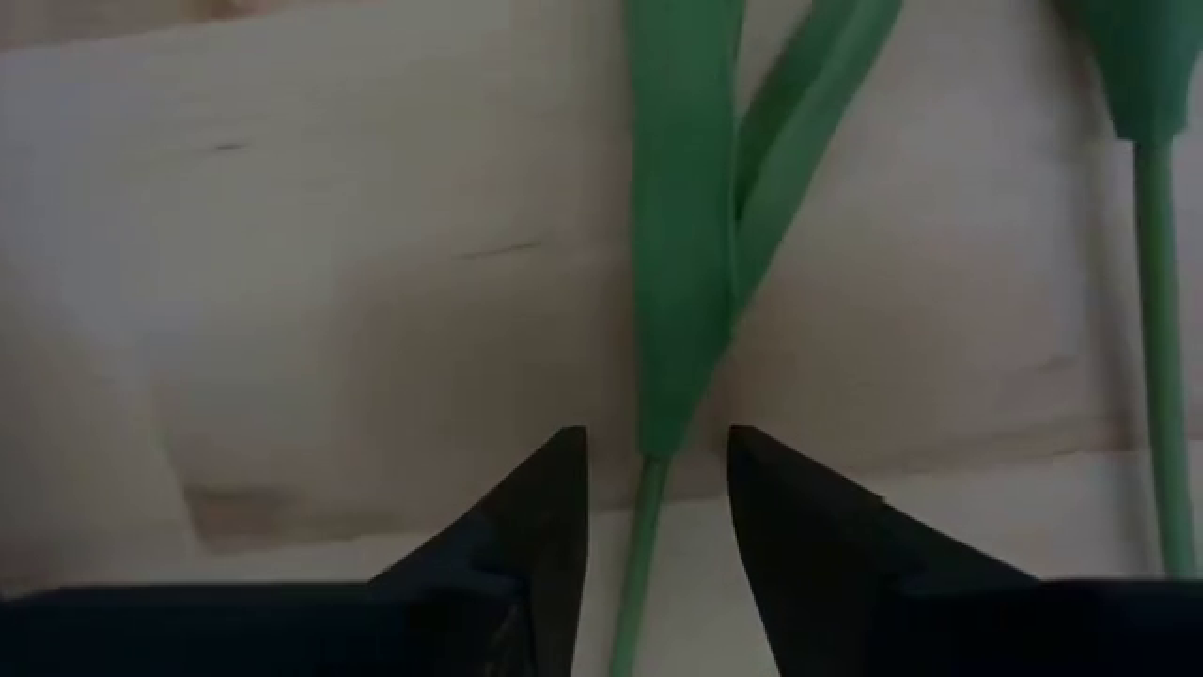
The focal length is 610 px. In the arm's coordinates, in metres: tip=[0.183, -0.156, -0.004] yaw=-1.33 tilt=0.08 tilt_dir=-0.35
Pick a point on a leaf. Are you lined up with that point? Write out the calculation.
Leaf: at (681, 226)
Where the gripper would land: (661, 450)
Offset right in the picture ≈ 0.002 m
Offset up in the picture ≈ 0.040 m
Picture right, in the arm's axes = (cos(yaw), sin(yaw)) = (cos(-1.33), sin(-1.33)) = (0.238, -0.971)
Picture up, in the arm's axes = (-sin(yaw), cos(yaw)) = (0.971, 0.238)
Move = offset right × picture right + offset up × picture up = 0.002 × (0.238, -0.971) + 0.040 × (0.971, 0.238) = (0.039, 0.008) m
Goal = tip + move = (0.183, -0.156) + (0.039, 0.008) = (0.222, -0.148) m
Length of the move = √(0.039² + 0.008²) = 0.040 m
Lined up (within 0.02 m)? 0.040 ≥ 0.02, so no
